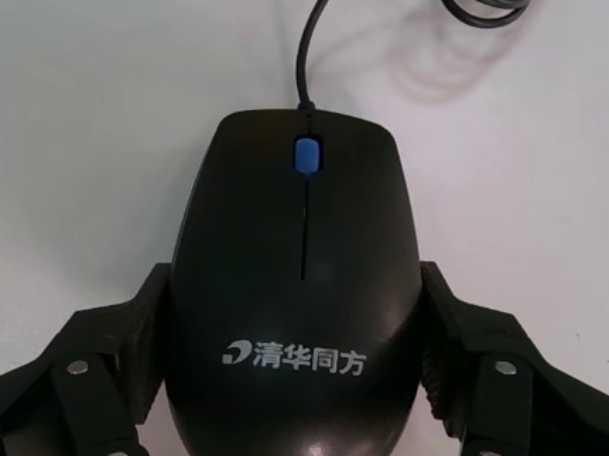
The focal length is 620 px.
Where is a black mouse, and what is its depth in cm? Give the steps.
Location: (293, 376)
Edge pixels: (171, 313), (411, 313)
Size in the image = 411 - 171 = 240 px
Physical size ~ 5.1 cm
Depth = focal length * physical size / size in the image = 620 * 5.1 / 240 = 13.2 cm
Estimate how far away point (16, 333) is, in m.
0.156
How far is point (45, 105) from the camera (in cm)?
18.4
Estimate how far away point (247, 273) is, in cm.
12.8
